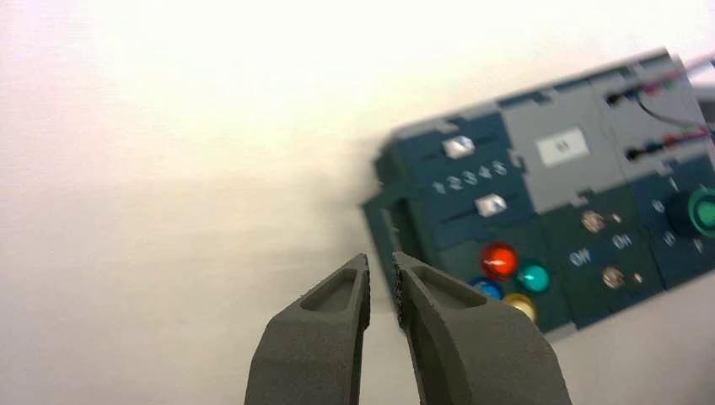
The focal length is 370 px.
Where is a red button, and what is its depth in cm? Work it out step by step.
Pixel: (500, 261)
Endpoints: (499, 242), (499, 280)
Size in the image = 280 - 242 = 38 px
True size ~ 3.2 cm
Depth = focal length * true size / size in the image = 370 * 3.2 / 38 = 31.2 cm
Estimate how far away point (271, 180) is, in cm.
38.2
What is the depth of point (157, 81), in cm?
37.4
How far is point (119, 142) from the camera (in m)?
0.363
